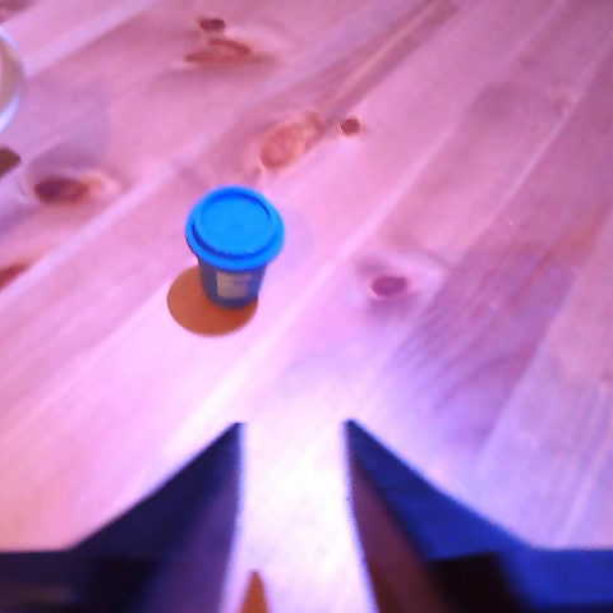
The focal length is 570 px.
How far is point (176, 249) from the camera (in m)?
0.252
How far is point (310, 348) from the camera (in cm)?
23.3
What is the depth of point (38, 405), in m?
0.209
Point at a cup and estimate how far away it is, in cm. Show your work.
Position in the image: (234, 230)
Edges: (205, 291), (255, 192)
Size in the image = √((255 - 205)² + (291 - 192)²) = 111 px
Real size ≈ 4.4 cm
Depth = focal length · real size / size in the image = 570 · 4.4 / 111 = 22.6 cm
